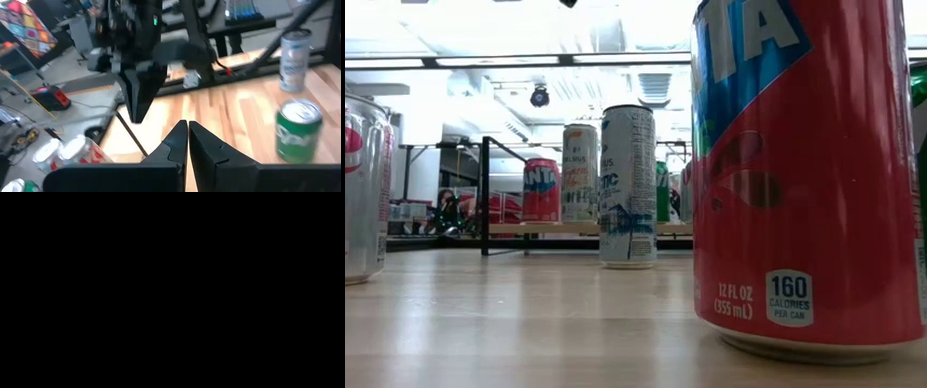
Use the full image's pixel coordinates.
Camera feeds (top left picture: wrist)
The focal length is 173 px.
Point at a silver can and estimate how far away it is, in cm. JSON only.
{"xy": [294, 59], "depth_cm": 40.6}
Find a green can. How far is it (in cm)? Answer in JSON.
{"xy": [298, 130], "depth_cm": 27.1}
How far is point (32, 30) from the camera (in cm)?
382.9
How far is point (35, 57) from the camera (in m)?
3.944
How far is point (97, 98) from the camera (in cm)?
260.0
